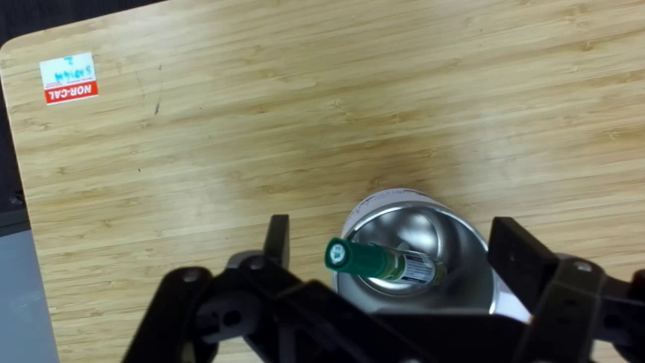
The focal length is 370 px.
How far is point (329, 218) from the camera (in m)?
0.288
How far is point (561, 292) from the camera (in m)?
0.095
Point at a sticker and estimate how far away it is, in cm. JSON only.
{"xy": [68, 73], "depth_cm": 30.8}
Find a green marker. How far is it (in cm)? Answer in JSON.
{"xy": [381, 262], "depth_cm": 19.5}
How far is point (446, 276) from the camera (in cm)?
26.5
